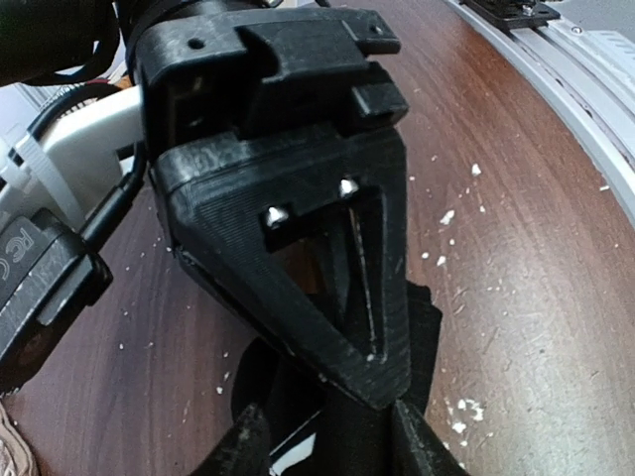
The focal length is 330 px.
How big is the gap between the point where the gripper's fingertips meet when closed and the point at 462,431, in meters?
0.05

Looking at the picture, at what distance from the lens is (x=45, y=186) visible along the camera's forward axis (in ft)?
0.20

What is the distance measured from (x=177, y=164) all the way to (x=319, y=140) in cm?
3.3

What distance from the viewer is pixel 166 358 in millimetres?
150

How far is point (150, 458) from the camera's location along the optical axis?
12.2 cm

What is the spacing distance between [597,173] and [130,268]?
28.0cm

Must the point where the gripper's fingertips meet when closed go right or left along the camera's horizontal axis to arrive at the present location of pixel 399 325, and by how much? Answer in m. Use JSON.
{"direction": "right", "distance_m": 0.020}

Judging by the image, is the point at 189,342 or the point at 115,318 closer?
the point at 189,342

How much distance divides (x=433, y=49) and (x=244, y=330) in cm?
24.5

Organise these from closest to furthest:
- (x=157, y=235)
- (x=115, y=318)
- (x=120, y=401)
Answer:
(x=120, y=401)
(x=115, y=318)
(x=157, y=235)

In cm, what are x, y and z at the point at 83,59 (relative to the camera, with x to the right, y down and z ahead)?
(-9.1, -7.0, 8.8)

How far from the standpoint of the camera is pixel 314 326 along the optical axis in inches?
3.03

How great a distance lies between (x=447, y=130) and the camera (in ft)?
0.56

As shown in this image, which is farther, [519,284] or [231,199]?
[519,284]

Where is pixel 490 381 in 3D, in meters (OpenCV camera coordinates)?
(0.058, 0.047, 0.102)

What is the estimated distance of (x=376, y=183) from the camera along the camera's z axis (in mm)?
83

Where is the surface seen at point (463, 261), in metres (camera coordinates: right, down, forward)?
(0.057, 0.006, 0.130)

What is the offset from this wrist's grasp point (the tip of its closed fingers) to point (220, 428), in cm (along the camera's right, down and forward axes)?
(-4.6, 2.5, 2.9)

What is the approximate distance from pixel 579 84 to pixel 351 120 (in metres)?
0.20

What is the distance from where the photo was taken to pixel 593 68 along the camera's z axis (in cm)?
16.3

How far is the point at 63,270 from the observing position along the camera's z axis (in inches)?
2.37

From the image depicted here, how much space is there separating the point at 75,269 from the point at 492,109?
20.9 centimetres

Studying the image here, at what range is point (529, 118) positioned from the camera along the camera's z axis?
0.16 m

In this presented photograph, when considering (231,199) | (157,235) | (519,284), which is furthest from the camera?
(157,235)

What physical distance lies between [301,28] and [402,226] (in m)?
0.06

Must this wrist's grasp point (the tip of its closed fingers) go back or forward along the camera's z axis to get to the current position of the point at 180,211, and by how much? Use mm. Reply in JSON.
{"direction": "back", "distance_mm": 32}

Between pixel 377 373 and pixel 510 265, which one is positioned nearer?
pixel 377 373
